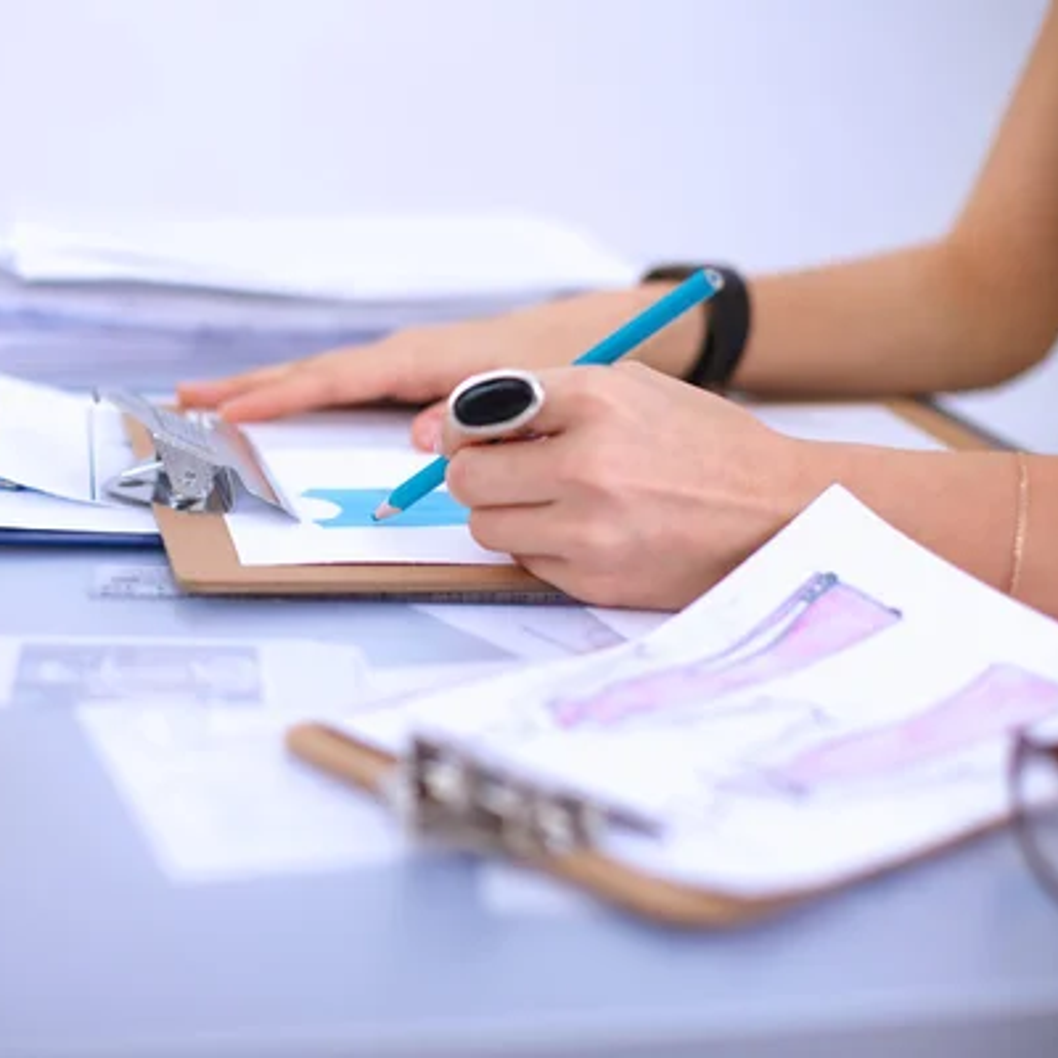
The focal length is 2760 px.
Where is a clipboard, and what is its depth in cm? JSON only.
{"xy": [339, 583], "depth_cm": 88.2}
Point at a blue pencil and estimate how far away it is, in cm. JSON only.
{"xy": [588, 358], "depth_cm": 97.9}
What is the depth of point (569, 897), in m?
0.706
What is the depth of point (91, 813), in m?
0.738
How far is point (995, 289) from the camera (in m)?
1.177
